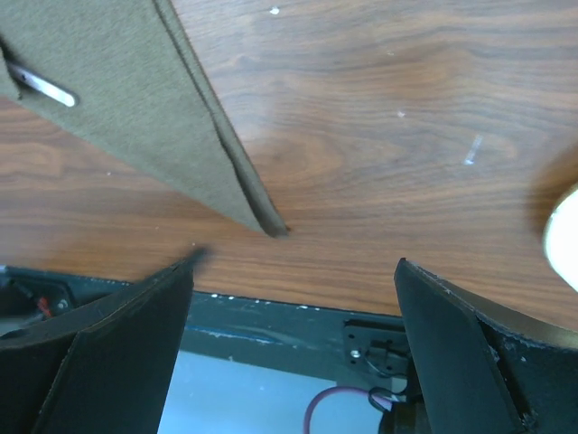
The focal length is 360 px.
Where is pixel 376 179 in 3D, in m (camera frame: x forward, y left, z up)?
(0.302, -0.068, 0.037)

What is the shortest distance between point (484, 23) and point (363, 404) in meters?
0.42

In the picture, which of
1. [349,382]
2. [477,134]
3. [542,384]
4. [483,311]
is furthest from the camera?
[349,382]

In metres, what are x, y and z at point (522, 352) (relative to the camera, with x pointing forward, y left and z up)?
(0.066, -0.042, -0.024)

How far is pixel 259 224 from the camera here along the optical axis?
1.189 feet

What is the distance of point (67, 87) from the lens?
0.35m

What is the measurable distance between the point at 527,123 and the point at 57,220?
0.53 meters

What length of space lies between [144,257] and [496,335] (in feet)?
1.43

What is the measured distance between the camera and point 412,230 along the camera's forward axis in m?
0.32

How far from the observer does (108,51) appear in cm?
31.9

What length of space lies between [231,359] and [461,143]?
0.39 metres

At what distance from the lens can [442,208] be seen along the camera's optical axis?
297 mm

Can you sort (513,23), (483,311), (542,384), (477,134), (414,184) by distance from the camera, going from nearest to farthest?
1. (542,384)
2. (483,311)
3. (513,23)
4. (477,134)
5. (414,184)

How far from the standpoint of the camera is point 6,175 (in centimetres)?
45.0

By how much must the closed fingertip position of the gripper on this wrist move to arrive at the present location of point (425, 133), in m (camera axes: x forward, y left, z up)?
(0.123, -0.101, 0.087)

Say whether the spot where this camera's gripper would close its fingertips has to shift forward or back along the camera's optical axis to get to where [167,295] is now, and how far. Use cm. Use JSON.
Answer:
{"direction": "back", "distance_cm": 2.9}

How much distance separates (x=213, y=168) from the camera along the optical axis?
1.131ft

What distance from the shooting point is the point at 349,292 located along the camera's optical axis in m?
0.37

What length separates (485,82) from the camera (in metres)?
0.24

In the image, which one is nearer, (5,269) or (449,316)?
(449,316)

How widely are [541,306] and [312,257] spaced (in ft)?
0.69

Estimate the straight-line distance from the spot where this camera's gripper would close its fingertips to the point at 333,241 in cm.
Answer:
20.0

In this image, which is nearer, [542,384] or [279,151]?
[542,384]

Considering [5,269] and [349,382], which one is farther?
[5,269]

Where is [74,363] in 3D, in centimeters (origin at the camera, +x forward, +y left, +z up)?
(7.1, 4.5, -2.8)

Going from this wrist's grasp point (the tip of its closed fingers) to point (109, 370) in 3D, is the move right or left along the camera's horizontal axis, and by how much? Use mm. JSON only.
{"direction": "left", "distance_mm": 43}
